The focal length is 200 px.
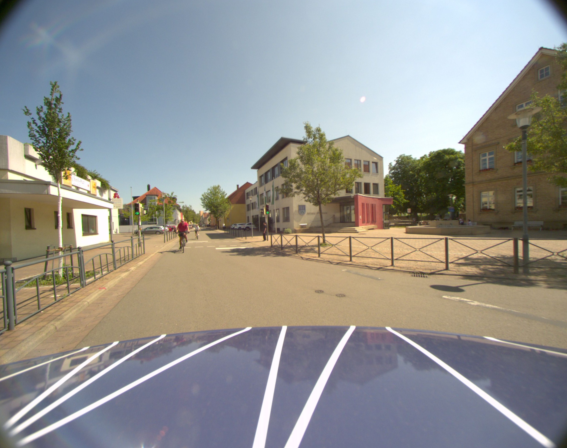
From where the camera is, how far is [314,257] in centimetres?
981

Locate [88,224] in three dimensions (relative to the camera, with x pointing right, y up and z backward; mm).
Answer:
(-15025, -11, -15690)

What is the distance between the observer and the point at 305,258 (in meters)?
9.59

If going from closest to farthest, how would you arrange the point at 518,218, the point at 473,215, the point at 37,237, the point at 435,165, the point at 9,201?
the point at 9,201 < the point at 37,237 < the point at 518,218 < the point at 473,215 < the point at 435,165

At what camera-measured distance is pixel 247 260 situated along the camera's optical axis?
31.1 feet

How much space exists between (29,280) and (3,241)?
194 inches

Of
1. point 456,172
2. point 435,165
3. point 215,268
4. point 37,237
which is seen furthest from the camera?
point 435,165

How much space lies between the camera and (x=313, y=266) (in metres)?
8.22

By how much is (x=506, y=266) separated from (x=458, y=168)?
36.1 metres

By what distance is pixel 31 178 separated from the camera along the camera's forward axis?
9740 mm

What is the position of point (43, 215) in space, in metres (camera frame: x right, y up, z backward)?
(-12.42, 0.42, -10.56)

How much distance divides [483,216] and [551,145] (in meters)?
18.4

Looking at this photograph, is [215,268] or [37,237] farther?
[37,237]

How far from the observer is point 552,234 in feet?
46.7

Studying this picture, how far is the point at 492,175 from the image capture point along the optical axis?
2032 cm

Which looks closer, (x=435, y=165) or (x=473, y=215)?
(x=473, y=215)

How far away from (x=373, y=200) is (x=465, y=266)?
20.9 meters

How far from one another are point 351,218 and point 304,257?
18808 mm

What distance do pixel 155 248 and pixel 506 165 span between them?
31.8m

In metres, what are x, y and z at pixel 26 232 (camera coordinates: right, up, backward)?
(-11.76, -0.41, -9.31)

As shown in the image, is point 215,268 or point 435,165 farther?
point 435,165

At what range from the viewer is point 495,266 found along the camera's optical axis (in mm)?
6919

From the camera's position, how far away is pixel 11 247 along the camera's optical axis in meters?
8.54
